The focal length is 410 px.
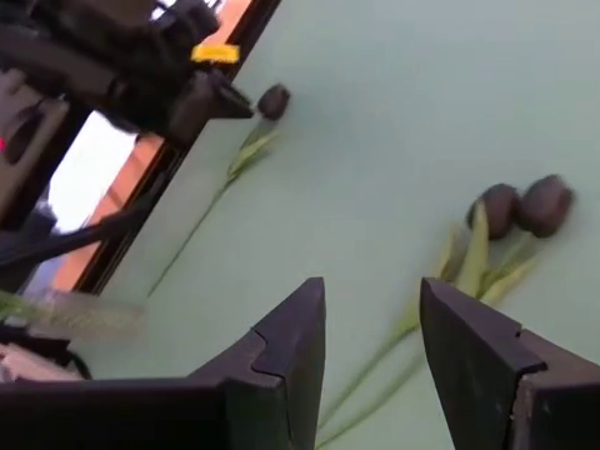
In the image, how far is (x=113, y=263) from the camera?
2.105 ft

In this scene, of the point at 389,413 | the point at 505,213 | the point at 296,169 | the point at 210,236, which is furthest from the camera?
the point at 210,236

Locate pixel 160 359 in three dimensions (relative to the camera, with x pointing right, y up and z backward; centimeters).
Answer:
(-17.0, -16.6, -52.0)

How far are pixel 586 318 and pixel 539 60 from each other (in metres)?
0.227

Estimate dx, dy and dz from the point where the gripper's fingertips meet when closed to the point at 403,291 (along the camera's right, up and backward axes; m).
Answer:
(0.069, -0.040, -0.244)

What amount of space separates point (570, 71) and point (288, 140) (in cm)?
30.5

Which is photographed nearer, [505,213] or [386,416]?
[505,213]

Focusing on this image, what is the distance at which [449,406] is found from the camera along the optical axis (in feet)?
0.275

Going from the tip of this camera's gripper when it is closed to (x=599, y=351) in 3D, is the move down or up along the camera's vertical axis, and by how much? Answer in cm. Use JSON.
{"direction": "down", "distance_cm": 6.7}

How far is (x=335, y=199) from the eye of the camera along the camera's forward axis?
1.413 feet

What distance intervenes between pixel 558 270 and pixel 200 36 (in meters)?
0.387

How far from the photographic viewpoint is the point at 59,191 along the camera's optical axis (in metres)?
0.882

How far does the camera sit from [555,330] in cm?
27.1

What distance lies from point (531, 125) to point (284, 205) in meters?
0.267

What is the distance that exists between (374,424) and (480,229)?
0.182 metres

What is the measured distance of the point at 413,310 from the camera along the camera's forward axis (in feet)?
1.096

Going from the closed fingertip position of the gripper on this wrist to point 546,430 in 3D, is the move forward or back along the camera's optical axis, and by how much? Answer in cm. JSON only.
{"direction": "back", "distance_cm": 5.8}

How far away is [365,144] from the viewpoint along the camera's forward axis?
0.429 meters

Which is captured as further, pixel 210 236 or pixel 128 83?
pixel 210 236

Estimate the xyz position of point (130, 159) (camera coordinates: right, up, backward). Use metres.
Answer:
(-0.287, 0.113, -0.728)

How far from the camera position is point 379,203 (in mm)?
395

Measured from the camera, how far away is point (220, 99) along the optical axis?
0.447 metres

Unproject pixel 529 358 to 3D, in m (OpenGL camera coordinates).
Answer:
(0.036, -0.021, -0.061)

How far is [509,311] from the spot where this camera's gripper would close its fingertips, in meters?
0.236

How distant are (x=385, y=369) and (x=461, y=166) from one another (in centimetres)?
19.1

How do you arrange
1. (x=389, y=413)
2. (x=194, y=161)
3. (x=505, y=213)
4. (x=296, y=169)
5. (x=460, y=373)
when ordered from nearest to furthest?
(x=460, y=373)
(x=505, y=213)
(x=389, y=413)
(x=296, y=169)
(x=194, y=161)

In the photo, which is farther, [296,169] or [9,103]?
[9,103]
